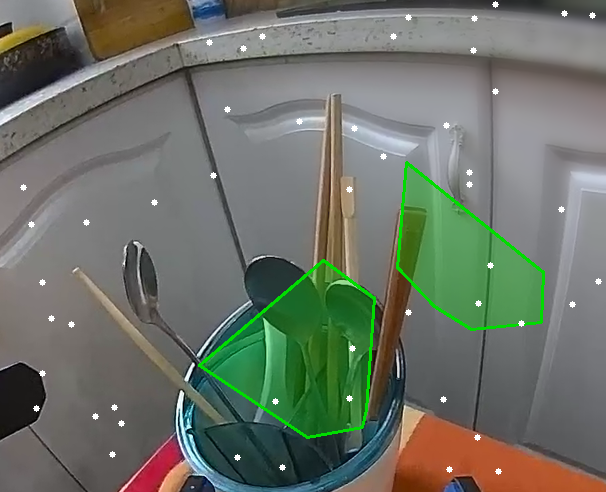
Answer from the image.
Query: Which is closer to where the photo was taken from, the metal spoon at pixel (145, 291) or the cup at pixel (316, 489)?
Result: the cup
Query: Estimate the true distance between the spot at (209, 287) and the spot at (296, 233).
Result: 7.8 inches
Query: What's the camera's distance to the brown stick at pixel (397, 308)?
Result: 7.6 inches
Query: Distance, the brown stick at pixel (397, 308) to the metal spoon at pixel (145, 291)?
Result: 4.7 inches
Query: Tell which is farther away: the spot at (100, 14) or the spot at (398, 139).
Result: the spot at (100, 14)
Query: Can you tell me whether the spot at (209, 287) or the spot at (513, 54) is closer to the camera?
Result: the spot at (513, 54)
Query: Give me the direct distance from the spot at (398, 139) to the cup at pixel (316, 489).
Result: 17.6 inches
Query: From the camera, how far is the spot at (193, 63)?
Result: 26.0 inches
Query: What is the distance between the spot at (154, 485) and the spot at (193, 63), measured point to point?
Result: 21.8 inches
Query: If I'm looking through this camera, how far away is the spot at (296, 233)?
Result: 30.0 inches
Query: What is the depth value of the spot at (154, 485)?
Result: 13.3 inches
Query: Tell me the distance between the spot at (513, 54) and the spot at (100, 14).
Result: 30.3 inches
